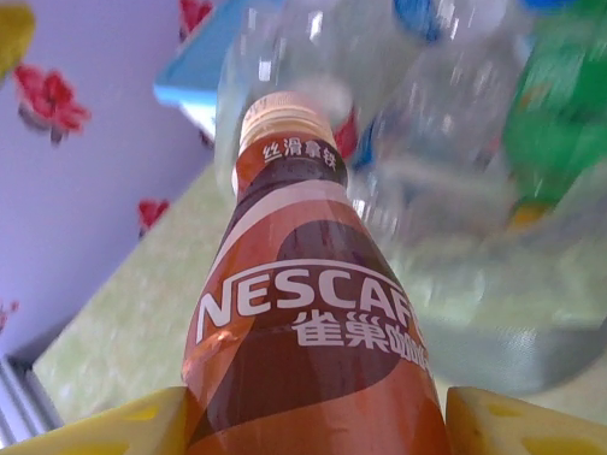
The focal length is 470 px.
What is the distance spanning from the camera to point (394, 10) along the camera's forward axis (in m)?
0.31

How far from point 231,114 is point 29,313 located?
2.063 feet

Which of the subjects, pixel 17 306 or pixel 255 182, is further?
pixel 17 306

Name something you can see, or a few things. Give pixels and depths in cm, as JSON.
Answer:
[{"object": "Nescafe bottle", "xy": [289, 297], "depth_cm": 8.7}]

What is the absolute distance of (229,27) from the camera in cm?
66.2

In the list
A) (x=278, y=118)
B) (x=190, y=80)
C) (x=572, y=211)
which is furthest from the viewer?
(x=190, y=80)

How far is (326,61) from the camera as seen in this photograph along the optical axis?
31.7 centimetres

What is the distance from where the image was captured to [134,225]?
0.84m

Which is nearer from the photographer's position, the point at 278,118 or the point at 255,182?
the point at 255,182

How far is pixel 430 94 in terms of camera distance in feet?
0.92

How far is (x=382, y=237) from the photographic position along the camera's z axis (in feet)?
0.79

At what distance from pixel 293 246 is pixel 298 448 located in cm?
4.1

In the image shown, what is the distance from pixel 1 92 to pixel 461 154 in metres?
0.64

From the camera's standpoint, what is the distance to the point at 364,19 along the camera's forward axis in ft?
1.05

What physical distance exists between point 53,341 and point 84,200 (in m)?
0.25

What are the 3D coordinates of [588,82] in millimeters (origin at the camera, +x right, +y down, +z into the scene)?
(135, -69, 215)

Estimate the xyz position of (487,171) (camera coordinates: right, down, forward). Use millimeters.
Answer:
(98, -30, 247)

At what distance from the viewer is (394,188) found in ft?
0.83
